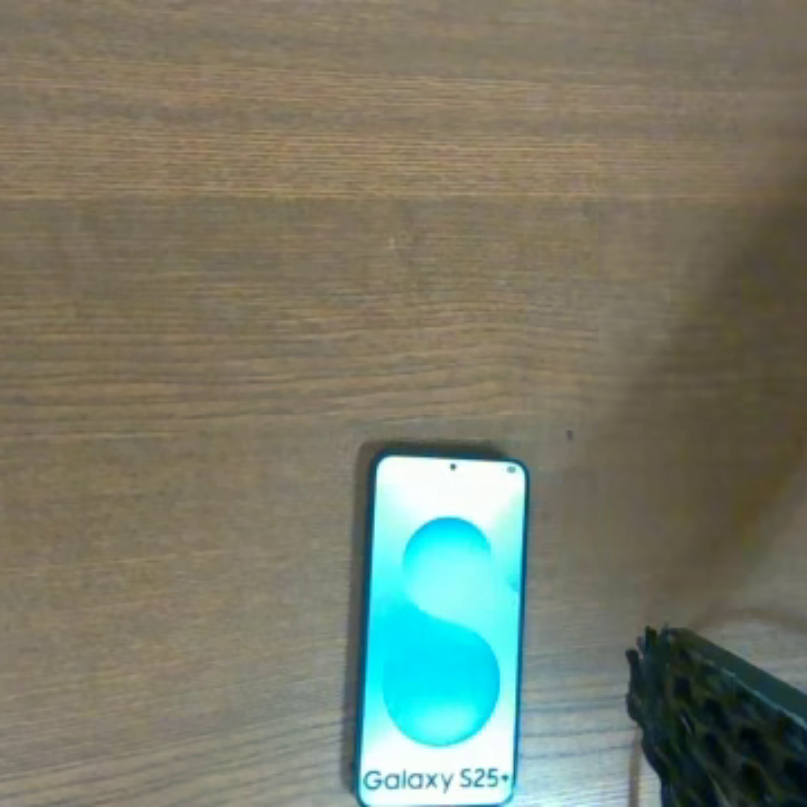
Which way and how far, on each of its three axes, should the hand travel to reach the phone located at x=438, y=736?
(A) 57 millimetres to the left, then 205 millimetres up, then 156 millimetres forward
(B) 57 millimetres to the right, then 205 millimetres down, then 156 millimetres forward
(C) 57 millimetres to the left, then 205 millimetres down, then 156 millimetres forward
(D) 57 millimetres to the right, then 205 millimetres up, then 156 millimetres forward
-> (B)
